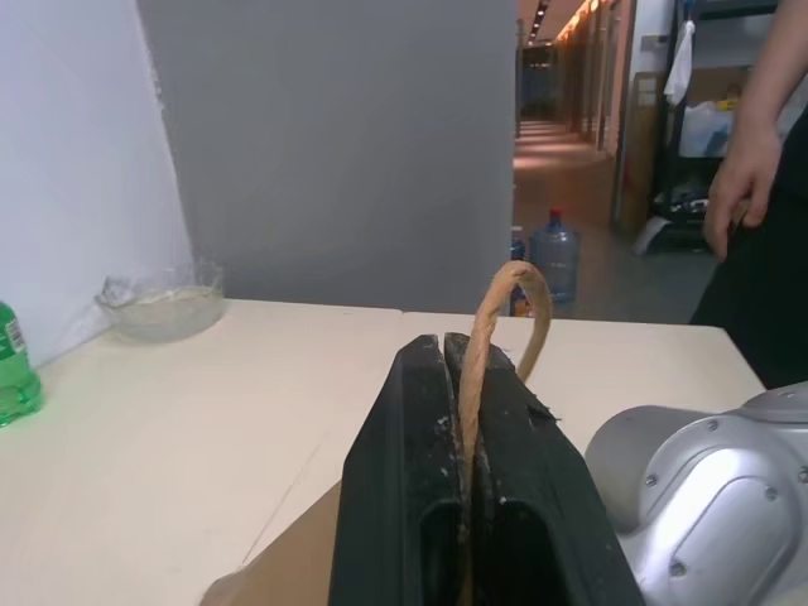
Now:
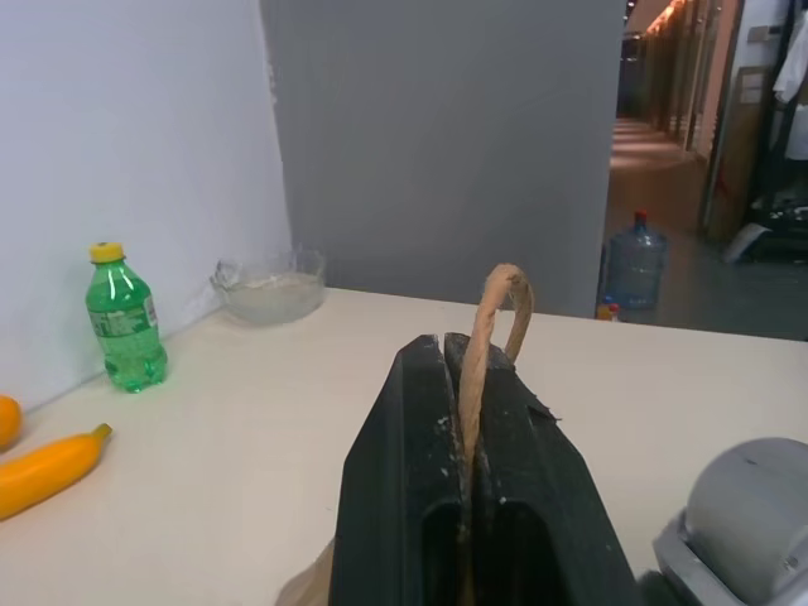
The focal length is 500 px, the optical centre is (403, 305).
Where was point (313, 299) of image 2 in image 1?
[212, 312]
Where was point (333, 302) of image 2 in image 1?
[235, 313]
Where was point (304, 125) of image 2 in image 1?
[197, 131]
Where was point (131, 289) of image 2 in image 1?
out of view
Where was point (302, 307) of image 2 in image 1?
[200, 321]
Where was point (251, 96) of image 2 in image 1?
[136, 101]
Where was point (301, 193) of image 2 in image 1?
[199, 202]
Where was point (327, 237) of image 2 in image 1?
[230, 247]
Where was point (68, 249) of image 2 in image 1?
out of view
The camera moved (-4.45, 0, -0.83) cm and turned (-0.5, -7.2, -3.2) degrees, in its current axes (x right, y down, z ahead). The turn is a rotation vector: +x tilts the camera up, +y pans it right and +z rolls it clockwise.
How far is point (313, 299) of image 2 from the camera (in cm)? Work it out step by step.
Match in image 1: (212, 312)
Lens distortion: small
With the camera's turn undone = (212, 312) rotated by (0.5, 7.2, 3.2) degrees = (281, 299)
Shift in x = 281 - 313 = -32 px
Pixels from centre = 281 - 403 = -122 px
Depth = (focal length * move right - pixels from centre * move ahead) / shift = (500 * (-4.45) - (-122) * (-0.83)) / (-32) = (-2225 - 101.26) / (-32) = -2326.26 / (-32) = 72.7 cm
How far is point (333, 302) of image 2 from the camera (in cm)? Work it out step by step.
Match in image 1: (235, 313)
Lens distortion: small
With the camera's turn undone = (235, 313) rotated by (0.5, 7.2, 3.2) degrees = (302, 301)
Shift in x = 302 - 333 = -31 px
Pixels from centre = 302 - 403 = -101 px
Depth = (focal length * move right - pixels from centre * move ahead) / shift = (500 * (-4.45) - (-101) * (-0.83)) / (-31) = (-2225 - 83.83) / (-31) = -2308.83 / (-31) = 74.5 cm
